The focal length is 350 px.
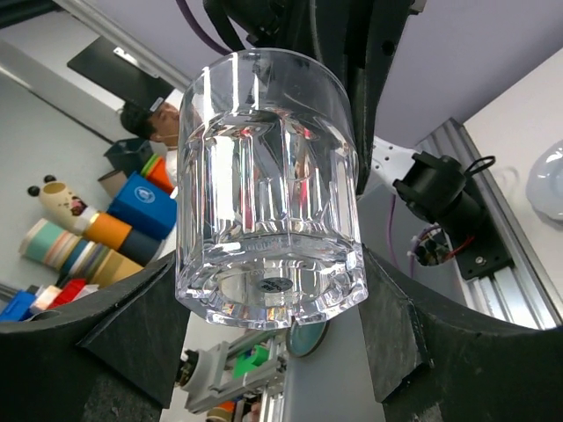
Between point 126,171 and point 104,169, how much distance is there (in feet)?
0.577

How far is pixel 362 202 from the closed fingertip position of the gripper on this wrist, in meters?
0.726

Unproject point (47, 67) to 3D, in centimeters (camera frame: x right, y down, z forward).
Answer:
(-189.3, -111.2, 268.8)

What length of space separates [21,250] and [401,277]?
2865mm

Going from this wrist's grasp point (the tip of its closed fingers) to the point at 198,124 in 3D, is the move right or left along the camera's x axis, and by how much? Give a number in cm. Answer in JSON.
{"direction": "left", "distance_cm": 2.6}

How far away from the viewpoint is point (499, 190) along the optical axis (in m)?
0.535

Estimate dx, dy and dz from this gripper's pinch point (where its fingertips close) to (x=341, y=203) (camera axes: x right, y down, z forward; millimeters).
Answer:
(23, -20, -35)

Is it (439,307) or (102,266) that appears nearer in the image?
(439,307)

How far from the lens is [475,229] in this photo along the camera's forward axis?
0.516 m

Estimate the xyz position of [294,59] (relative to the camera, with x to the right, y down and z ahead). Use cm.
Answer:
(0.2, -5.6, 12.9)

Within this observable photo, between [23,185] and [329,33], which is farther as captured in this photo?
[23,185]

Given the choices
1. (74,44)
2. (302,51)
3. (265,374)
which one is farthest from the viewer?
(74,44)

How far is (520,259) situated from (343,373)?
33.4cm

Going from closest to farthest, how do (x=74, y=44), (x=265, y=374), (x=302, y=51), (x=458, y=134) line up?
(x=302, y=51), (x=458, y=134), (x=265, y=374), (x=74, y=44)

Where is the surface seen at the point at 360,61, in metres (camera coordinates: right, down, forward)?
(0.037, -0.076, 0.178)

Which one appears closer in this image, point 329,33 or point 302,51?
point 329,33

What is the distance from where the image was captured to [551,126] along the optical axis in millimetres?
522

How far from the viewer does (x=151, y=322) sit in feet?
0.309

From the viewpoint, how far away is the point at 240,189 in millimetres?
104

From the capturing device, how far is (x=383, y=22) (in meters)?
0.177

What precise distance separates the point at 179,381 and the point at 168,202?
2.377 m

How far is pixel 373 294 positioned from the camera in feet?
0.357

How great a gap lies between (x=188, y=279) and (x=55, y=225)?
113.63 inches

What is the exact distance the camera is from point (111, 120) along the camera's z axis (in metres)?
2.923

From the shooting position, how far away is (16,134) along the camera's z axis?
8.770 ft

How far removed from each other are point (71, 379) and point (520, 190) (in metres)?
0.588

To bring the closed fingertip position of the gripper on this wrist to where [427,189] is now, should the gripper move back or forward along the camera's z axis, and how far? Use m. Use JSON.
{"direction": "forward", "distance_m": 0.317}
